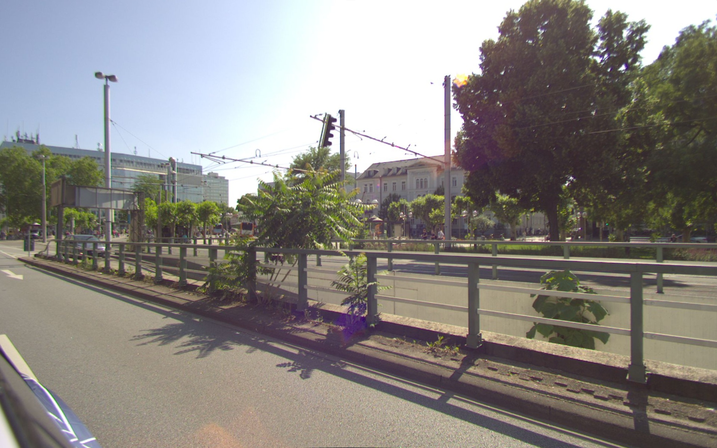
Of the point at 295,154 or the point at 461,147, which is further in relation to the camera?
the point at 295,154

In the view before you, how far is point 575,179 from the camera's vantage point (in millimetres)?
25298

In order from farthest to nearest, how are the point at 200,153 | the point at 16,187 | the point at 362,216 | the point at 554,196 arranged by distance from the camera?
the point at 16,187 > the point at 554,196 > the point at 200,153 > the point at 362,216

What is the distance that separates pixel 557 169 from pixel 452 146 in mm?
6458

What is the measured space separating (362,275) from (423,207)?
4694 cm

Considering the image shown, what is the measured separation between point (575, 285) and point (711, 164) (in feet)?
83.8

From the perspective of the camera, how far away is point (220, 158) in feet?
66.3

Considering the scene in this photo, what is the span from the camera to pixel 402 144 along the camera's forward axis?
1758cm

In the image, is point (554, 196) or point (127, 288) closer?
point (127, 288)

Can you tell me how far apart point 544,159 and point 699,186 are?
1392 centimetres

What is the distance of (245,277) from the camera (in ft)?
49.3

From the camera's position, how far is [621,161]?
1838 centimetres

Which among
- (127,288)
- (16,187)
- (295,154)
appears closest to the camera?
(127,288)

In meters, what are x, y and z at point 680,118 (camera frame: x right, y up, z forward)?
(25.66, 7.88, 29.13)

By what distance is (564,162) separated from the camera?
61.7ft

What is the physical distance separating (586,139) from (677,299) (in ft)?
46.8

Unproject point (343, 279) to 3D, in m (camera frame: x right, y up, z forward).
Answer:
(-0.30, -1.68, 11.45)

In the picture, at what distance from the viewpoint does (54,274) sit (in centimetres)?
1316

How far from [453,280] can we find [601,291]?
3031 mm

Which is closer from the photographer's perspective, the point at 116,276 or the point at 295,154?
the point at 116,276

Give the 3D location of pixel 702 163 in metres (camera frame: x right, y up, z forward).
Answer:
(22.64, 3.74, 24.13)

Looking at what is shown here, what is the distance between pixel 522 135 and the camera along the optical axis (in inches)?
748

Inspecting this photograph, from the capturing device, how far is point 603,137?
59.5 feet
